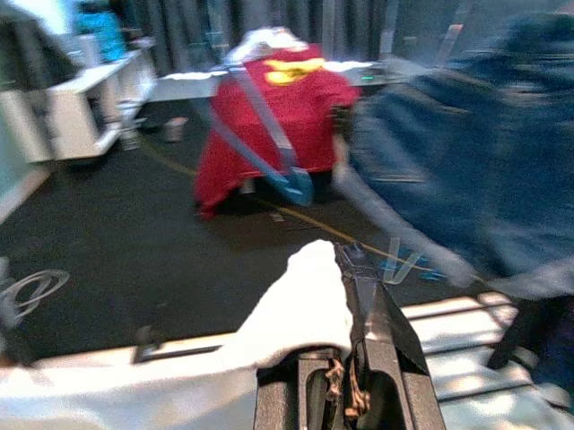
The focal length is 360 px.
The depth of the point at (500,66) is 15 in.
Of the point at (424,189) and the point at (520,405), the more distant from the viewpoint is the point at (520,405).
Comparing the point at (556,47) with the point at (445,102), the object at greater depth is the point at (445,102).
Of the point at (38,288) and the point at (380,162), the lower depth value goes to the point at (380,162).
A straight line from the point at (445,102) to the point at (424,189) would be 4 in long.
